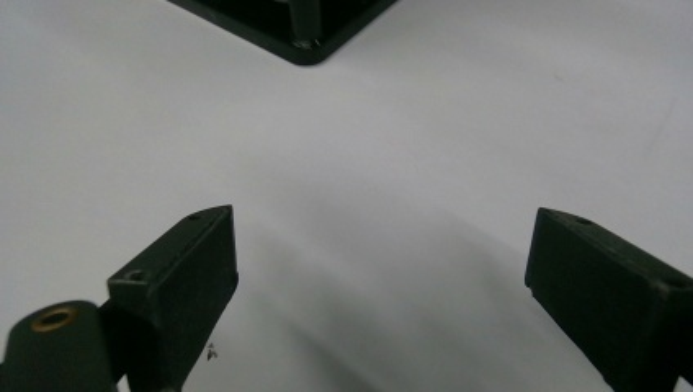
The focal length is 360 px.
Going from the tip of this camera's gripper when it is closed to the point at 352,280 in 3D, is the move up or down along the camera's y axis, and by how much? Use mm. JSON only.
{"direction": "down", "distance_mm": 25}

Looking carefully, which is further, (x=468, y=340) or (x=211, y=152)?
(x=211, y=152)

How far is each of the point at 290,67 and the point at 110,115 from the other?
0.094 metres

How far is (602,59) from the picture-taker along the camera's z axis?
198 millimetres

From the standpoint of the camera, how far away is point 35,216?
14.9 centimetres

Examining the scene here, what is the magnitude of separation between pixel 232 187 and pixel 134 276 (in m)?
0.097

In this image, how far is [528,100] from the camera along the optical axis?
18.2 centimetres

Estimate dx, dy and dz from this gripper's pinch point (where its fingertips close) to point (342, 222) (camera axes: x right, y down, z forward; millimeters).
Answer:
(-10, 5, 34)

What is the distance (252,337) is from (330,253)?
41mm

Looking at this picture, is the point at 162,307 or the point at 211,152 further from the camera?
the point at 211,152

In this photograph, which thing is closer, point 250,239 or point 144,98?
point 250,239

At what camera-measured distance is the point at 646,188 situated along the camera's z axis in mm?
153

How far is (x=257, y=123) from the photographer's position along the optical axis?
6.90 inches

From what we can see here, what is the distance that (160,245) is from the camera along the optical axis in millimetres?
72

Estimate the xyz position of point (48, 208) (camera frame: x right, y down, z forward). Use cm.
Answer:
(-12.8, 0.5, 15.1)

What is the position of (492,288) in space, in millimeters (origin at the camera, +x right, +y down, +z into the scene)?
(55, 34, 132)

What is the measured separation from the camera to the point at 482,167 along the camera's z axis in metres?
0.160

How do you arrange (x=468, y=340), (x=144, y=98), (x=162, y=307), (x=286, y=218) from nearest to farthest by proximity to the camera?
(x=162, y=307) < (x=468, y=340) < (x=286, y=218) < (x=144, y=98)

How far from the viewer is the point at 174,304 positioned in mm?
66

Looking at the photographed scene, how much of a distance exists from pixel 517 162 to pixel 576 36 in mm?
111

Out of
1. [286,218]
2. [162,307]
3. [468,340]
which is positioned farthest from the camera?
[286,218]

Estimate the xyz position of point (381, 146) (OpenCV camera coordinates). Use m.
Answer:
(0.017, -0.023, 0.167)

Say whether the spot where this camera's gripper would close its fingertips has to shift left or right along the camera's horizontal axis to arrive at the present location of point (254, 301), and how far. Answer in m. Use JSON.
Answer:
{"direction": "left", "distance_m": 0.043}

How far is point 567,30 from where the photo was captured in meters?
0.214

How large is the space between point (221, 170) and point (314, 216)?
4.9 cm

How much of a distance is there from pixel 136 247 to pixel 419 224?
11.5cm

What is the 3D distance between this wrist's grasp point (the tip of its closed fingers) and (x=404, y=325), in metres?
0.043
